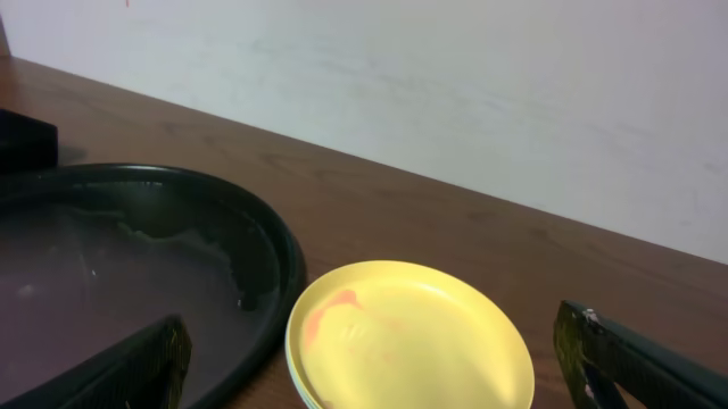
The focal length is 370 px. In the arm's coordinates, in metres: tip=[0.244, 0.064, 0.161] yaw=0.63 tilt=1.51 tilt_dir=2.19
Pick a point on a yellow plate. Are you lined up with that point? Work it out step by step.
Yellow plate: at (411, 340)
Going straight down, the gripper lands: below the image
Offset right in the image ≈ 0.069 m
Offset up in the image ≈ 0.154 m
Image right, in the arm's axes = (cos(yaw), sin(yaw)) = (cos(0.63), sin(0.63)) = (0.808, 0.589)
Image up, in the arm's axes = (-sin(yaw), cos(yaw)) = (-0.589, 0.808)
Move = offset right × image right + offset up × image up = 0.069 × (0.808, 0.589) + 0.154 × (-0.589, 0.808) = (-0.035, 0.165) m
New position = tip + move = (0.244, 0.064) + (-0.035, 0.165) = (0.209, 0.229) m
Length of the move = √((-0.035)² + 0.165²) = 0.169 m
Lined up (within 0.02 m)? 0.169 ≥ 0.02, so no
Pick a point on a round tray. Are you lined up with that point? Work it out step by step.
Round tray: at (273, 256)
Going straight down, the gripper lands: below the image
Offset right in the image ≈ -0.066 m
Offset up in the image ≈ 0.236 m
Image right, in the arm's axes = (cos(yaw), sin(yaw)) = (cos(0.63), sin(0.63)) = (0.808, 0.589)
Image up, in the arm's axes = (-sin(yaw), cos(yaw)) = (-0.589, 0.808)
Move = offset right × image right + offset up × image up = -0.066 × (0.808, 0.589) + 0.236 × (-0.589, 0.808) = (-0.192, 0.152) m
New position = tip + move = (0.244, 0.064) + (-0.192, 0.152) = (0.052, 0.216) m
Length of the move = √((-0.192)² + 0.152²) = 0.245 m
Lined up (within 0.02 m)? 0.245 ≥ 0.02, so no
